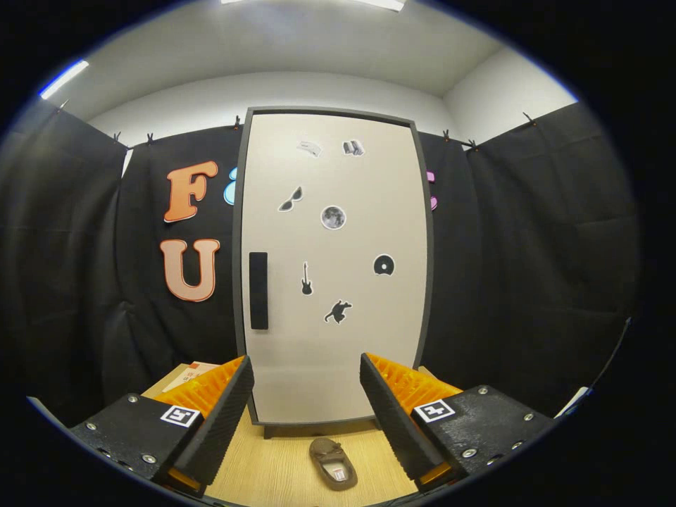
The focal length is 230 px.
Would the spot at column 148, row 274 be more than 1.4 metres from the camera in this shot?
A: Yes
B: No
B
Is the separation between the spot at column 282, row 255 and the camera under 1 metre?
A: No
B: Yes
B
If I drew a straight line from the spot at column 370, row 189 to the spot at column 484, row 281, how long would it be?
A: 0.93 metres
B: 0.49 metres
A
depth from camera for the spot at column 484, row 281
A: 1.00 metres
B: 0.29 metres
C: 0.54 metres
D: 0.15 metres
A
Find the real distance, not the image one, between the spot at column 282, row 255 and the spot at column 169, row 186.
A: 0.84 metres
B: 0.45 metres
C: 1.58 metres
A
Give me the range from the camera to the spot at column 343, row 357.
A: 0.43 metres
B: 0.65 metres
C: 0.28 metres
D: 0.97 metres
A
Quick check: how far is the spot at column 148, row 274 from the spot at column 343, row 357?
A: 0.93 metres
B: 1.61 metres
A
